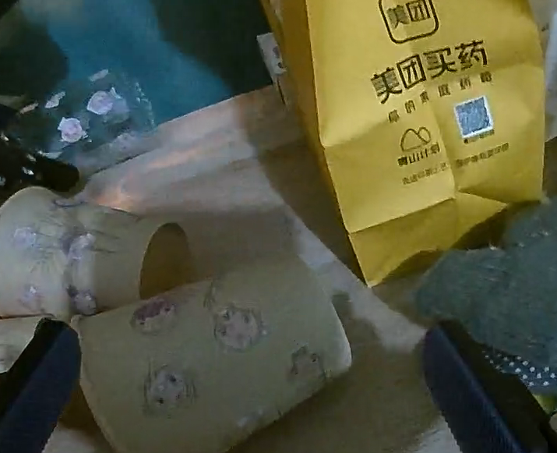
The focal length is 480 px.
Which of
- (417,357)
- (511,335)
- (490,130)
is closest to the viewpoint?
(511,335)

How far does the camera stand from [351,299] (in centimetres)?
20.8

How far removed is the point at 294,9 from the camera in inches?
5.29

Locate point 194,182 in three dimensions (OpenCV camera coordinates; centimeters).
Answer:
(-5.0, -2.6, 28.2)

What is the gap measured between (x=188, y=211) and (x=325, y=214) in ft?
0.255

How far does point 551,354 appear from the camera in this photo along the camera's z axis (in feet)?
0.390

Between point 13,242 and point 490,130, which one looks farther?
point 13,242

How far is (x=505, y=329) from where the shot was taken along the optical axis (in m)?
0.135

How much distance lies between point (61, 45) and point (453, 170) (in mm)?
273

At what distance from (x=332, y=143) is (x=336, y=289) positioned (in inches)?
3.11

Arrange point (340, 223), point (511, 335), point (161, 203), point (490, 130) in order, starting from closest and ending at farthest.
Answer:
point (511, 335), point (490, 130), point (340, 223), point (161, 203)

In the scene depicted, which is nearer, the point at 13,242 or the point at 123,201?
the point at 13,242

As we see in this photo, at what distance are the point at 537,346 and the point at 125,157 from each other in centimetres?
27.3

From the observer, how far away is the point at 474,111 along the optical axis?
159 millimetres

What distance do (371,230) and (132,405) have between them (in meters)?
0.107

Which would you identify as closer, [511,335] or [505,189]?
[511,335]

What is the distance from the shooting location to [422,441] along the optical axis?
0.162 meters

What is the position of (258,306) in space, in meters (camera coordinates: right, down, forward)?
(-0.006, 0.026, 0.151)

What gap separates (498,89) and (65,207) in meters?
0.187

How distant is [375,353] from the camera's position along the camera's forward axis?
19.0 cm

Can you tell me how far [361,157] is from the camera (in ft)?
0.532

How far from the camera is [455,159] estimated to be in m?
0.167

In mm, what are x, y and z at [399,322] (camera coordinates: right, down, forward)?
(51, 41, 196)
